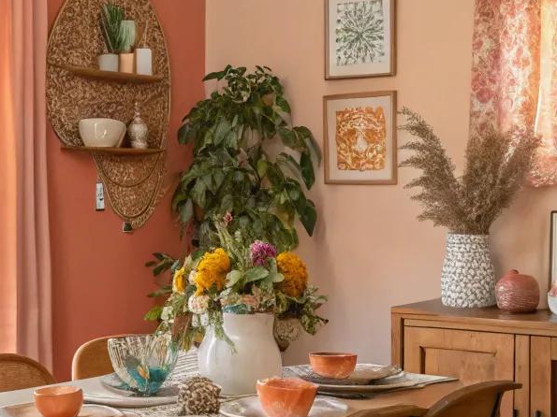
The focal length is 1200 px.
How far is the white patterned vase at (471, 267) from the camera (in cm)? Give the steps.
Edges: (467, 233), (467, 309)
Physical span ≈ 27.6 cm
Span in the image = 309 - 233 = 76 px
Distance = focal length * physical span / span in the image = 1200 * 27.6 / 76 = 435.8 cm
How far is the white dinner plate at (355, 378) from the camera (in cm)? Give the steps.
Edges: (285, 372), (398, 369)
Physical span ≈ 26.8 cm
Span in the image = sqrt((398 - 285)^2 + (372 - 369)^2) = 113 px
Distance = focal length * physical span / span in the image = 1200 * 26.8 / 113 = 284.6 cm
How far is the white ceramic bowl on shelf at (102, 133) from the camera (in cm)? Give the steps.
Edges: (78, 133), (126, 133)
Physical span ≈ 19.1 cm
Span in the image = 126 - 78 = 48 px
Distance = focal length * physical span / span in the image = 1200 * 19.1 / 48 = 477.5 cm
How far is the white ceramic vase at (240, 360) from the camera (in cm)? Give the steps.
Edges: (232, 312), (232, 398)
Physical span ≈ 19.8 cm
Span in the image = 398 - 312 = 86 px
Distance = focal length * physical span / span in the image = 1200 * 19.8 / 86 = 276.3 cm
